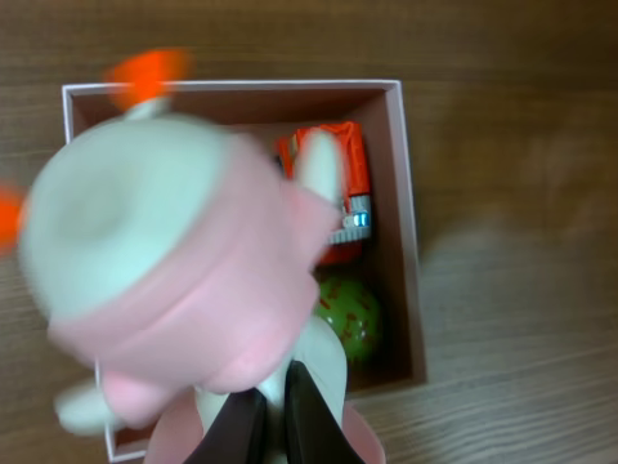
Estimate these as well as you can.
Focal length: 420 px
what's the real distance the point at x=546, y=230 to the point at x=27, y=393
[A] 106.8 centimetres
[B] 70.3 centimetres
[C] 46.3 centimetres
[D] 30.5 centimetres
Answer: C
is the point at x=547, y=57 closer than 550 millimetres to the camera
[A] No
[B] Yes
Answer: B
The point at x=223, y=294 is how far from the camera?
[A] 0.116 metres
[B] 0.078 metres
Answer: B
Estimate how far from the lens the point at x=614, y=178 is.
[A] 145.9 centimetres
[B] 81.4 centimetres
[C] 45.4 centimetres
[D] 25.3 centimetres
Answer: C
